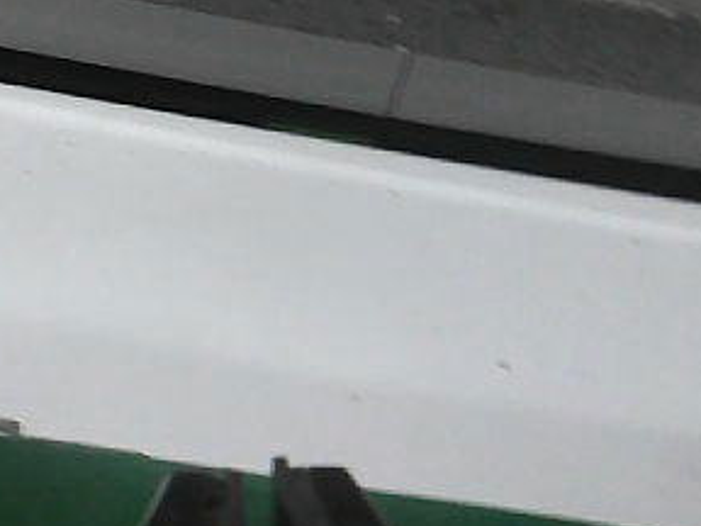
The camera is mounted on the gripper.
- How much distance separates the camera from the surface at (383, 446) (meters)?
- approximately 0.390m
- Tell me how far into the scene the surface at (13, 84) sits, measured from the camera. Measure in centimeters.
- approximately 45.4cm
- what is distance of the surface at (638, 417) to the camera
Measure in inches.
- approximately 16.4in
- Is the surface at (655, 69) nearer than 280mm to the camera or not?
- no
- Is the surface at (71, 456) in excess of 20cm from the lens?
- yes
